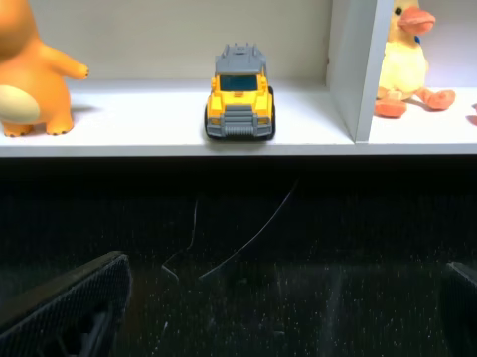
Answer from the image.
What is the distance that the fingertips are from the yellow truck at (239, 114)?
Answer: About 0.194 m.
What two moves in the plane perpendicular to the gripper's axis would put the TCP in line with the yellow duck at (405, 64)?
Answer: Right: 0.127 m, up: 0.031 m.
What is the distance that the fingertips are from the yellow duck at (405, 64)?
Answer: About 0.323 m.
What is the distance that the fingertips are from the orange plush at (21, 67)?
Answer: About 0.302 m.
